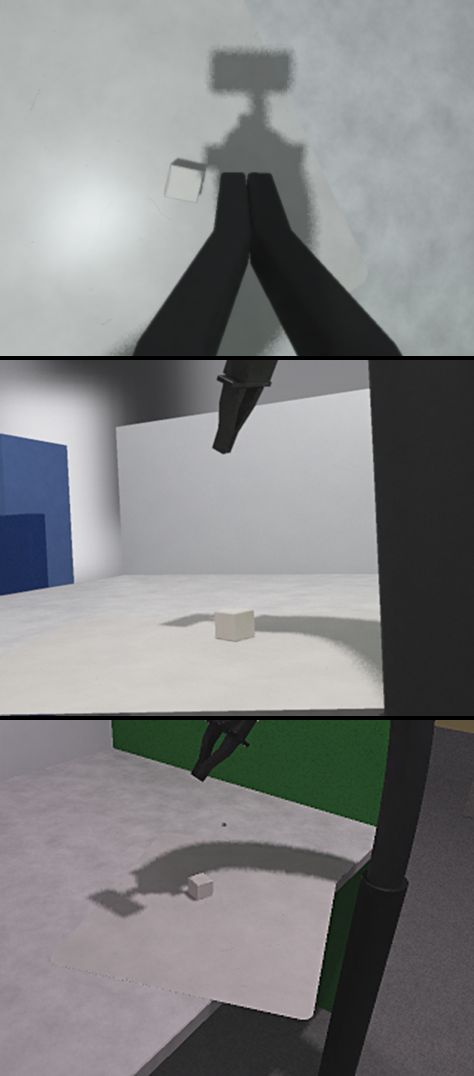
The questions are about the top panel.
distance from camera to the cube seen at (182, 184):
0.294 m
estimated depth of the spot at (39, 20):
0.279 m
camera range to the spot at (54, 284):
0.295 m
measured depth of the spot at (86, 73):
0.294 m
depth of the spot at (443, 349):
0.437 m
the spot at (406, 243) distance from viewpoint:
0.413 m
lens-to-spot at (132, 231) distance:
0.314 m
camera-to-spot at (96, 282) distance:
0.307 m
